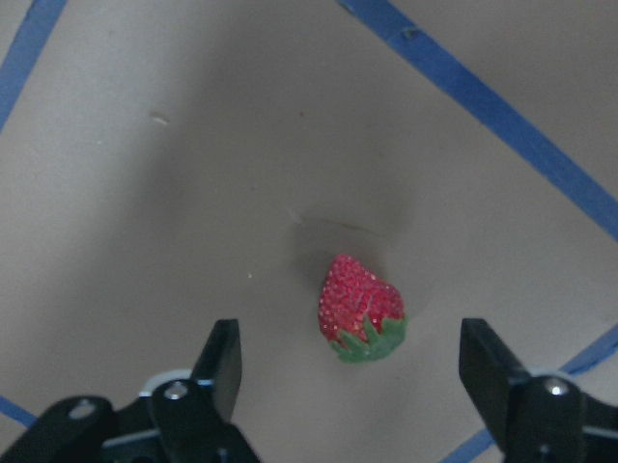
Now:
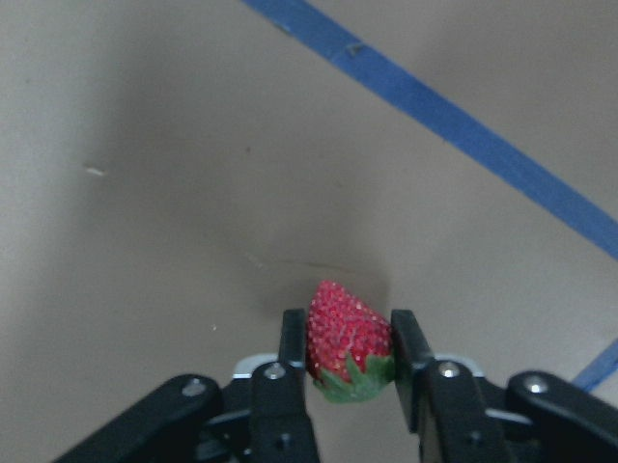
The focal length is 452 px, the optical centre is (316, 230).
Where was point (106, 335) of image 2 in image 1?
[150, 273]
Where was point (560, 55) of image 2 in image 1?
[595, 55]
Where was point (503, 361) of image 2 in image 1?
[510, 334]
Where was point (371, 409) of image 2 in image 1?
[383, 367]
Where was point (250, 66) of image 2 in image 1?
[313, 37]
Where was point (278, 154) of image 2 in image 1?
[328, 121]
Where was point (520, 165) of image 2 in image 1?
[547, 153]
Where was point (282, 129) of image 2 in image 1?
[335, 98]
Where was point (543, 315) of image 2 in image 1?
[551, 295]
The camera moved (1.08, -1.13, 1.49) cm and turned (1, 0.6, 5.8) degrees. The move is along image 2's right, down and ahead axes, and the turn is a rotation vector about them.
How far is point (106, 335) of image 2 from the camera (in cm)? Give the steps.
Same point in image 1: (150, 273)
Lens distortion: small
Without the rotation = (150, 273) rotated by (-1, -0.6, -5.8) degrees = (150, 298)
Parallax in x = 150 - 106 = 44 px
Pixels from centre = 150 - 316 = -166 px
Depth = (focal length * move right - pixels from centre * move ahead) / parallax = (452 * 1.08 - (-166) * 1.49) / 44 = (488.16 - (-247.34)) / 44 = 735.5 / 44 = 16.7 cm
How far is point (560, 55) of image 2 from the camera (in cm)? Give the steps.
Same point in image 1: (595, 55)
Lens distortion: small
Without the rotation = (595, 55) rotated by (-1, -0.6, -5.8) degrees = (568, 38)
Parallax in y = 38 - 55 = -17 px
Pixels from centre = 38 - 230 = -192 px
Depth = (focal length * move down - pixels from centre * move ahead) / parallax = (452 * (-1.13) - (-192) * 1.49) / (-17) = (-510.76 - (-286.08)) / (-17) = -224.68 / (-17) = 13.2 cm
